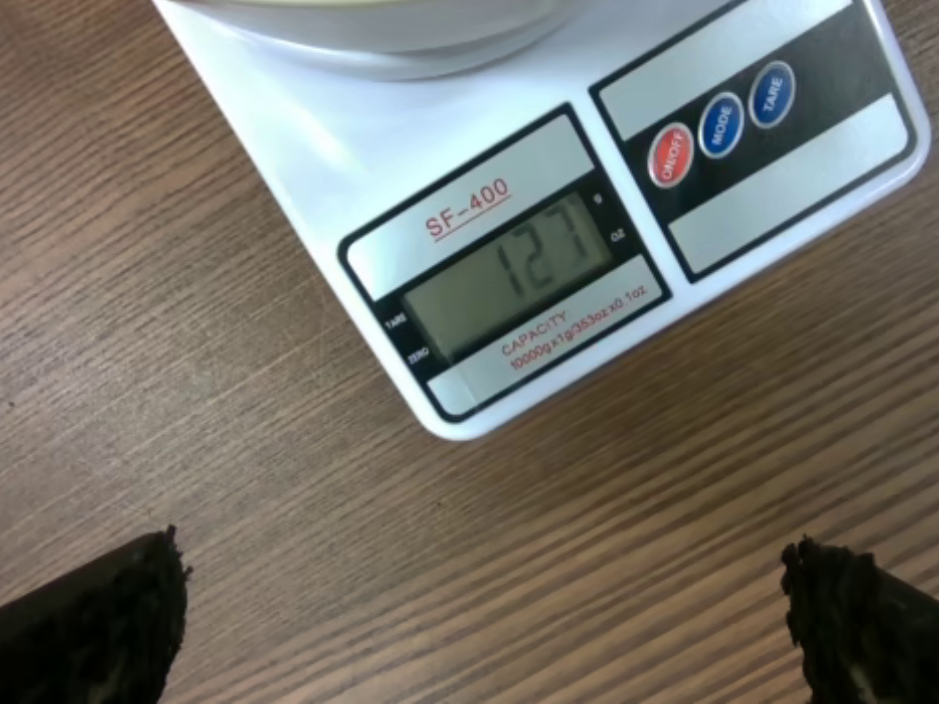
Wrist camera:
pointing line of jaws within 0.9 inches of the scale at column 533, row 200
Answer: Nope
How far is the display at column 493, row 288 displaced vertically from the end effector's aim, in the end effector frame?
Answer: 0.5 inches up
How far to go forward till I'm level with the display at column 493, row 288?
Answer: Roughly 3.3 inches
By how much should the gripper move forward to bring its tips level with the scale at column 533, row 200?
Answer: Roughly 3.5 inches
